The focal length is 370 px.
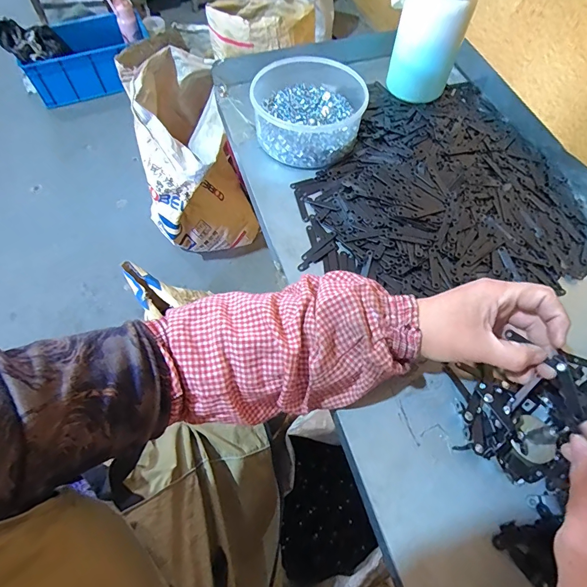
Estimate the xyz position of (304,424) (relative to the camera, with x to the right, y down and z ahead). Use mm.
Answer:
(19, 234, 669)

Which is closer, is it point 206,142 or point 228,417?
point 228,417

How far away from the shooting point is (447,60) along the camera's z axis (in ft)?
1.726

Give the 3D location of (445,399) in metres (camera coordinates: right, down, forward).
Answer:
(0.146, 0.102, 0.359)

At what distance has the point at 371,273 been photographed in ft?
1.366

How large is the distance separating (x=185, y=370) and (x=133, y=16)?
2.483 m

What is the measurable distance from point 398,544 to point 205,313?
248 mm

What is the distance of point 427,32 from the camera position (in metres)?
0.502

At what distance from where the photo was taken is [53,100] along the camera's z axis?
7.047 feet

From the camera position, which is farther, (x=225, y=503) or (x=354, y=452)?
(x=225, y=503)

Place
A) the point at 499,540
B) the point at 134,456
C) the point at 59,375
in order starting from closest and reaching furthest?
the point at 59,375 → the point at 499,540 → the point at 134,456

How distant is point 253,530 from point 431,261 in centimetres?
45.9

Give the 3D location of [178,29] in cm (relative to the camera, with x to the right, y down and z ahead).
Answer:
(-44.0, -101.3, 143.2)

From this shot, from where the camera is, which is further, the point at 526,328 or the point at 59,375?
the point at 526,328

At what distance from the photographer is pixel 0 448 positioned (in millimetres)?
202

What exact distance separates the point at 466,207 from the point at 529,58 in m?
1.241

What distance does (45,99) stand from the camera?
206.7cm

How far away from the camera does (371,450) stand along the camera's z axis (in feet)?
1.090

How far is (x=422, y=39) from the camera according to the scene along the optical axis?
0.510 metres

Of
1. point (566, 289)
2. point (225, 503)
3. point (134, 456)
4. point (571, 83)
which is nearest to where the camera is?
point (566, 289)

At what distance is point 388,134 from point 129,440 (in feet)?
1.613

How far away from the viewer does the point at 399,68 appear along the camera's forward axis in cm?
56.0

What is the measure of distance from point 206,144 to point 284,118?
58.4cm
